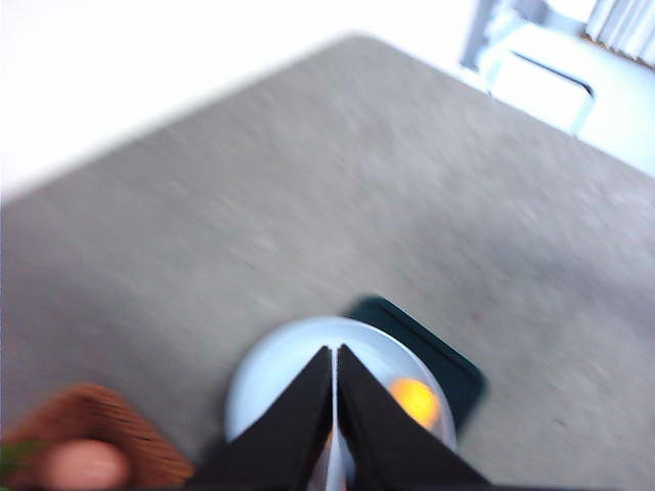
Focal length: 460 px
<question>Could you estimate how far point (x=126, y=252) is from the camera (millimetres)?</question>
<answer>567</answer>
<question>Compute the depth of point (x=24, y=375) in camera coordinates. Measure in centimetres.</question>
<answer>45.3</answer>
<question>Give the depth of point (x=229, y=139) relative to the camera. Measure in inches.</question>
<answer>28.9</answer>
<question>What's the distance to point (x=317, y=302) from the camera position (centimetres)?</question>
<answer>55.0</answer>
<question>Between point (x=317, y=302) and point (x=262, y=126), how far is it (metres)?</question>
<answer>0.354</answer>
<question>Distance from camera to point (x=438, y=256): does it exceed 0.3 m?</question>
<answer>Yes.</answer>
